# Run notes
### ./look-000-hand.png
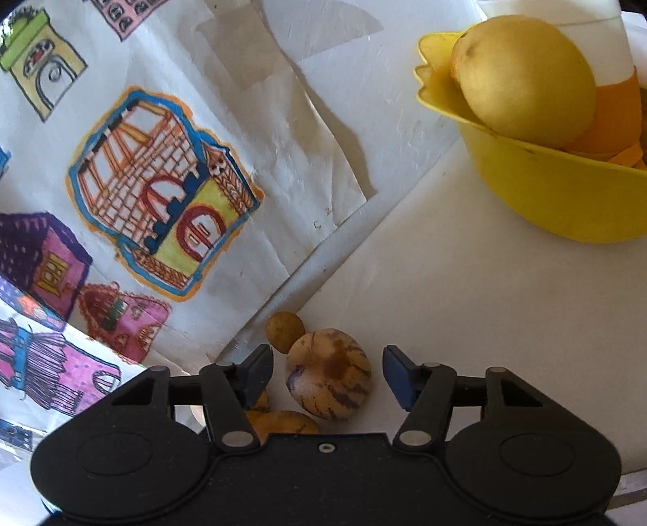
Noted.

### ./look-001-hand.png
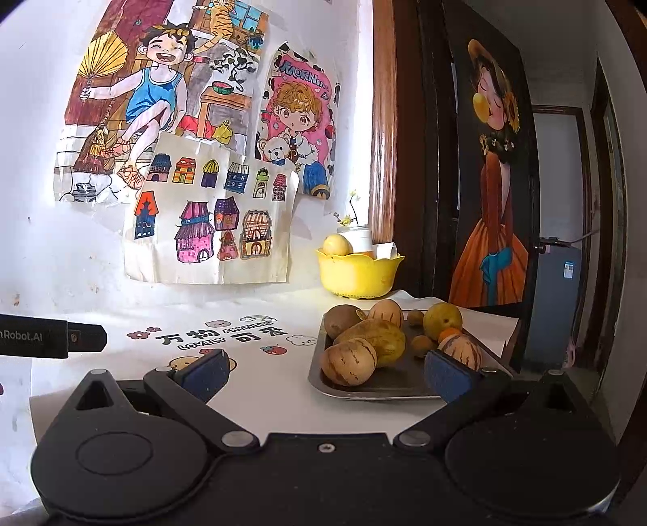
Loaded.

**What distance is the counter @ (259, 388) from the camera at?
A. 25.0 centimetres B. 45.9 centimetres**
A.

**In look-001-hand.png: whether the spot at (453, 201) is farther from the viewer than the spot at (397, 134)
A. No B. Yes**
B.

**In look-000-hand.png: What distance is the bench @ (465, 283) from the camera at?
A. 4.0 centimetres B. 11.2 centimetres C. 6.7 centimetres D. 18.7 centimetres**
D.

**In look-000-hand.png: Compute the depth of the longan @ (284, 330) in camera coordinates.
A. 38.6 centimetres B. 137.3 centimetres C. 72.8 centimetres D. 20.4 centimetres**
D.

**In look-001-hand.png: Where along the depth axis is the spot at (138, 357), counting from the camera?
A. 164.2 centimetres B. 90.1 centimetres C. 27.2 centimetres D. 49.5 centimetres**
C.

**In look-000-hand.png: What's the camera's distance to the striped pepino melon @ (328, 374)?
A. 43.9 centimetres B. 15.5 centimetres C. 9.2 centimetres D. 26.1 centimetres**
B.

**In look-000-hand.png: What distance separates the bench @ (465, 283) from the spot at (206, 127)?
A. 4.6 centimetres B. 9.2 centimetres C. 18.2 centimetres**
C.

